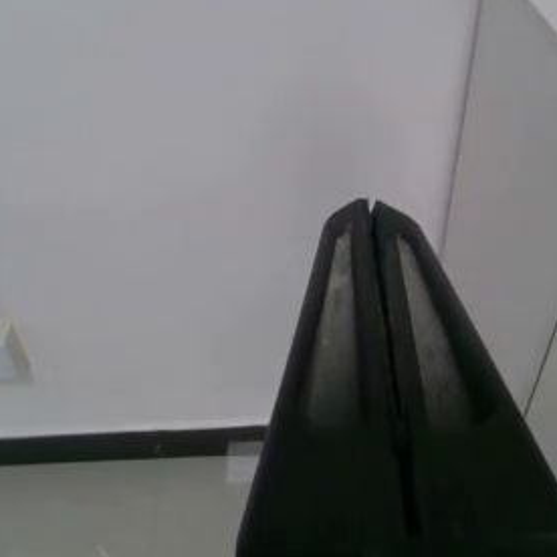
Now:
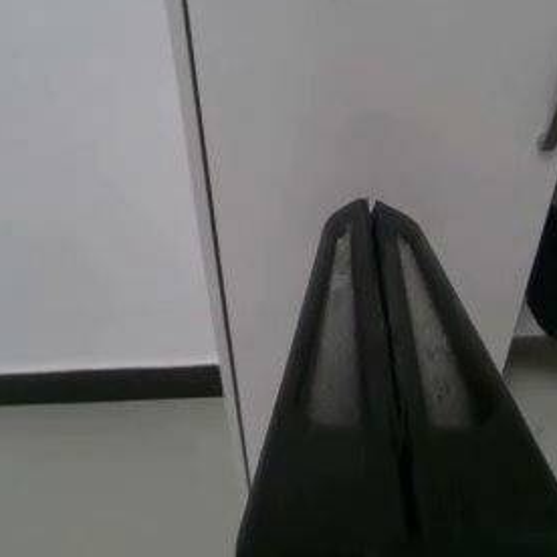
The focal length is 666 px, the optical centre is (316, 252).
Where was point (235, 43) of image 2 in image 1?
out of view
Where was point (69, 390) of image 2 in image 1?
[241, 443]
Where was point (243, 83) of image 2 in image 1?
out of view
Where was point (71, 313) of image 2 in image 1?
[258, 375]
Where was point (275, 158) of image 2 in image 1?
out of view
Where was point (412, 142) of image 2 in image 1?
out of view
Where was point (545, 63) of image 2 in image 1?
out of view
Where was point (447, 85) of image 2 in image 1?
out of view
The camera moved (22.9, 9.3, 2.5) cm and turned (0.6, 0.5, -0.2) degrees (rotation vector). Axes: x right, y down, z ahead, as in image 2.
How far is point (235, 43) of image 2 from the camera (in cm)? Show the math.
In image 1: out of view, so can't triangulate
Depth by eye ≈ 35.4 cm
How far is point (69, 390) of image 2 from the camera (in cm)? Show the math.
In image 1: (241, 443)
Lens distortion: small
Without the rotation = (241, 443) rotated by (-0.6, -0.5, 0.2) degrees = (234, 450)
Shift in x = 234 - 69 = 165 px
Pixels from centre = 234 - 316 = -82 px
Depth = (focal length · move right - pixels from centre · move ahead) / shift = (666 · 22.9 - (-82) · 2.5) / 165 = (15251.4 - (-205)) / 165 = 15456.4 / 165 = 93.7 cm
